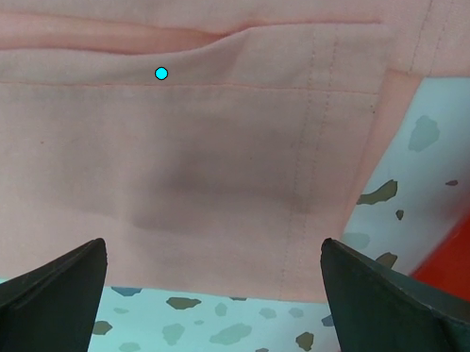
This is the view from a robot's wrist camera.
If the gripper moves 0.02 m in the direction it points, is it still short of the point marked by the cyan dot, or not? yep
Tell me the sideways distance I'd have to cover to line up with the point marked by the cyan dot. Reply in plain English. 0.02 m left or so.
